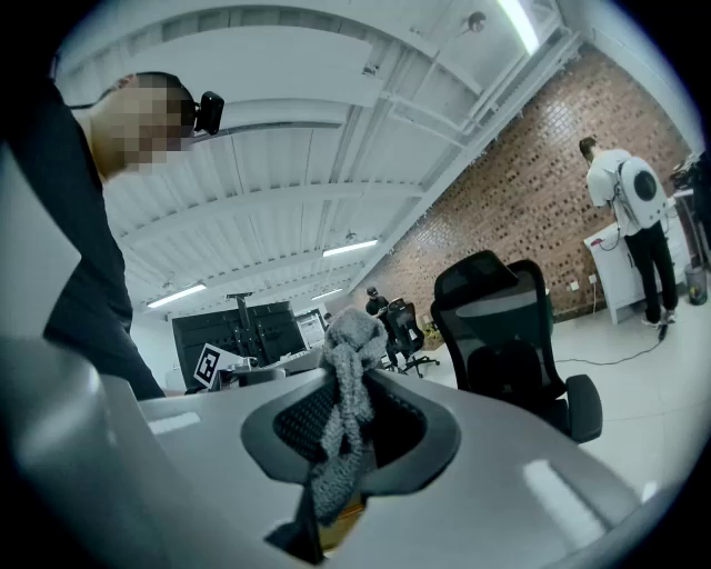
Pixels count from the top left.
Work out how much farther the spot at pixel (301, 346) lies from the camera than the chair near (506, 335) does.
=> It's 4.1ft deeper.
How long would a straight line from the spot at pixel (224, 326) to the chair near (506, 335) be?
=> Approximately 6.3ft.
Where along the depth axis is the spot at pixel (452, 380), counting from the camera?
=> Somewhere near 5.9ft.
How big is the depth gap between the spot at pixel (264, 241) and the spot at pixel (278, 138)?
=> Close to 4.6ft.
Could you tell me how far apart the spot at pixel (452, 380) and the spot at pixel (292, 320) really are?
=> About 7.0ft apart.
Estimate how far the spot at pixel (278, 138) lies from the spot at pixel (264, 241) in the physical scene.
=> It's about 5.7ft.
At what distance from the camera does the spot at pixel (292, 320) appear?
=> Roughly 6.0ft.
